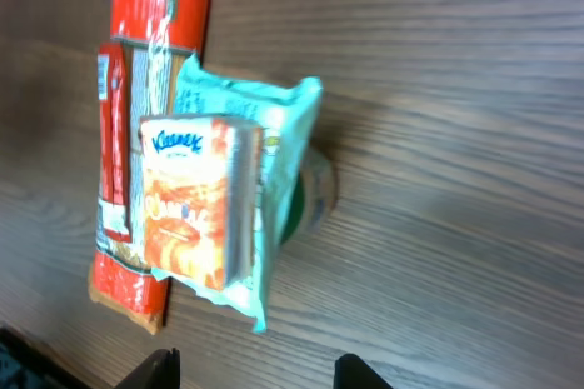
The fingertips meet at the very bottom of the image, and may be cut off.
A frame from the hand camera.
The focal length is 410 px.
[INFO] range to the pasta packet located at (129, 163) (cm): 33.0
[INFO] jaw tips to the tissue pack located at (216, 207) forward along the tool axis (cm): 8.4
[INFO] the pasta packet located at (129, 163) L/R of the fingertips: left
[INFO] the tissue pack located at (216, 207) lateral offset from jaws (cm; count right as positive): -1.7
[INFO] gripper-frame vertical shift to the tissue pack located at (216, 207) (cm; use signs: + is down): -0.7
